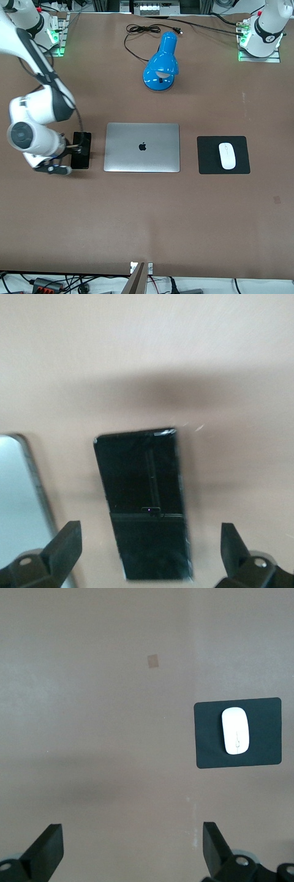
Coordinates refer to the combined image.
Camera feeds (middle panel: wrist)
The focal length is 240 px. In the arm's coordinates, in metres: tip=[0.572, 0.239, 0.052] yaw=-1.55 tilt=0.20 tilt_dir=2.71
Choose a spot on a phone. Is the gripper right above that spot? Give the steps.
Phone: pixel (146, 502)
Going straight down, the gripper lands at: (161, 494)
Error right in the picture: about -0.014 m
Error up in the picture: about -0.009 m
Picture right, in the arm's axes = (cos(yaw), sin(yaw)) = (cos(-1.55), sin(-1.55)) = (0.021, -1.000)
Picture up, in the arm's axes = (-sin(yaw), cos(yaw)) = (1.000, 0.021)
Move = error right * picture right + error up * picture up = -0.014 * (0.021, -1.000) + (-0.009) * (1.000, 0.021) = (-0.009, 0.014) m
Target = tip + move = (0.572, 0.239) + (-0.009, 0.014) = (0.563, 0.253) m
Length of the move = sqrt((-0.009)^2 + 0.014^2) = 0.017 m
Lined up (within 0.02 m)? 0.017 < 0.02, so yes
